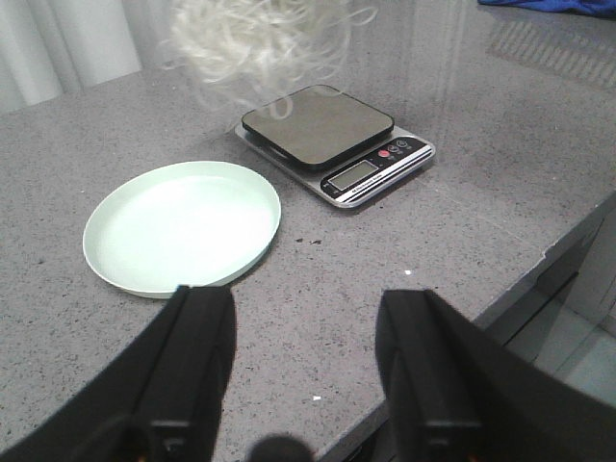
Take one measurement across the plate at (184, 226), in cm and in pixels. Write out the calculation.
Real span ~ 17.9 cm
Edge pixels: (82, 252), (280, 205)
Span in pixels = sqrt((280 - 82)**2 + (252 - 205)**2) = 204 px
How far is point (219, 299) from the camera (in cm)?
10.3
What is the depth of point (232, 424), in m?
0.318
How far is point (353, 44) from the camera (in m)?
0.803
